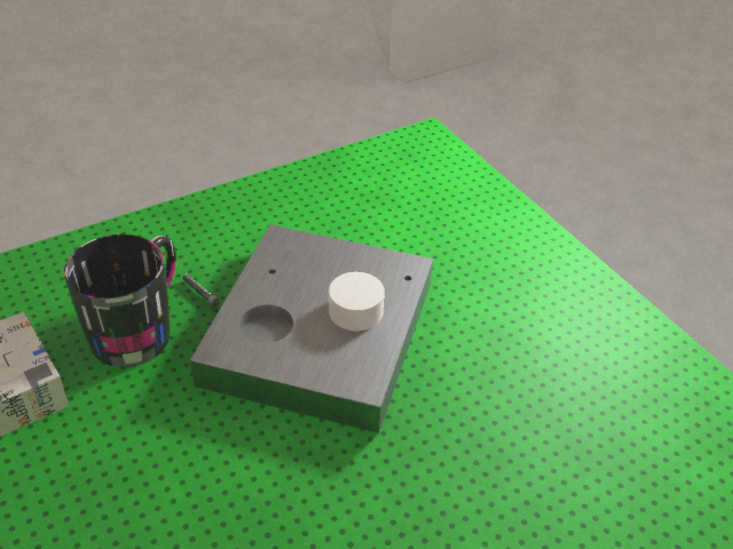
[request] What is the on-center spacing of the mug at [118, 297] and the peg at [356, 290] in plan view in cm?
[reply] 21.7
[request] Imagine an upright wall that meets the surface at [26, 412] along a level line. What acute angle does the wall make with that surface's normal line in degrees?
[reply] 90
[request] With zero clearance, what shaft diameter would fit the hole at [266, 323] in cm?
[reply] 4.9
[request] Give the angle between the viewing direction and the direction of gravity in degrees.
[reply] 47
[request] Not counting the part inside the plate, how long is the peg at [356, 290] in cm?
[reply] 2.7
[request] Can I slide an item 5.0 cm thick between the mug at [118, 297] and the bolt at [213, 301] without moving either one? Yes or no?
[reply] no
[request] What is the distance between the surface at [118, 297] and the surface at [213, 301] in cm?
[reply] 13.4
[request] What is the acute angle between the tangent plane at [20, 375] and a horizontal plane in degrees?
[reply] 0
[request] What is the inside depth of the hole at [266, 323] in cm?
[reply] 1.4
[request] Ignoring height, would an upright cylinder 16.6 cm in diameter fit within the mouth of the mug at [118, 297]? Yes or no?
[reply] no
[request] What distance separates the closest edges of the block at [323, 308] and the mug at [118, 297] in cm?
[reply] 4.3
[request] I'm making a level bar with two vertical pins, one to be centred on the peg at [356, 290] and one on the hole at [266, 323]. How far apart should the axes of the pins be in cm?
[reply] 8.5
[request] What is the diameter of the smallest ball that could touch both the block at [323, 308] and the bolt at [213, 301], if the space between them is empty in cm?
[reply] 1.9
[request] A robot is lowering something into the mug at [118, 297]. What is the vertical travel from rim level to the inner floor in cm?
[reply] 8.7
